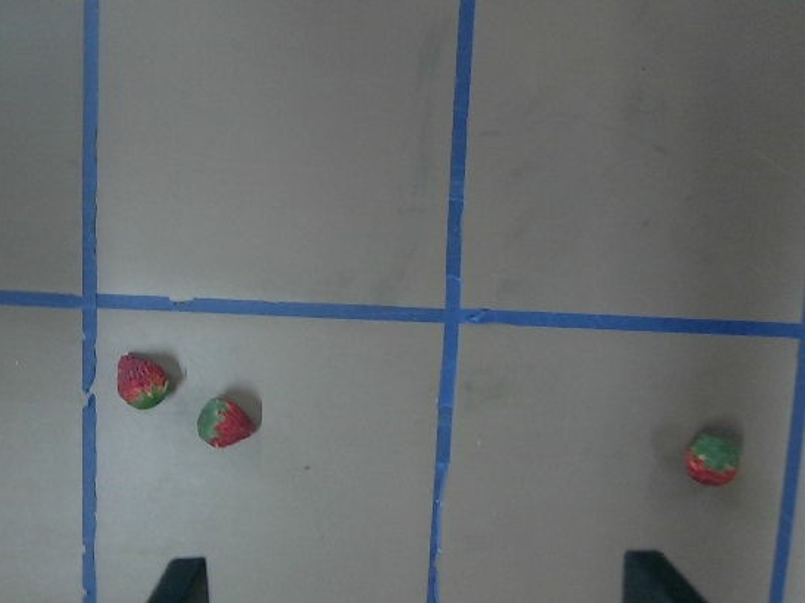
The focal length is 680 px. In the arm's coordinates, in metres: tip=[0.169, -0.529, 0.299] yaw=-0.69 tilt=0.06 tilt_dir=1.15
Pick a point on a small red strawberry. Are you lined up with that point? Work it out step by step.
Small red strawberry: at (140, 383)
Going straight down, the gripper lands at: (389, 389)
Gap right in the image: about -0.162 m
Gap up in the image: about 0.012 m
Image right, in the arm's axes = (cos(yaw), sin(yaw)) = (cos(-0.69), sin(-0.69)) = (0.771, -0.637)
Image up, in the arm's axes = (-sin(yaw), cos(yaw)) = (0.637, 0.771)
Move = gap right * image right + gap up * image up = -0.162 * (0.771, -0.637) + 0.012 * (0.637, 0.771) = (-0.117, 0.112) m
Goal = tip + move = (0.169, -0.529) + (-0.117, 0.112) = (0.052, -0.417) m
Length of the move = sqrt((-0.117)^2 + 0.112^2) = 0.162 m
Lined up (within 0.02 m)? 0.162 >= 0.02, so no
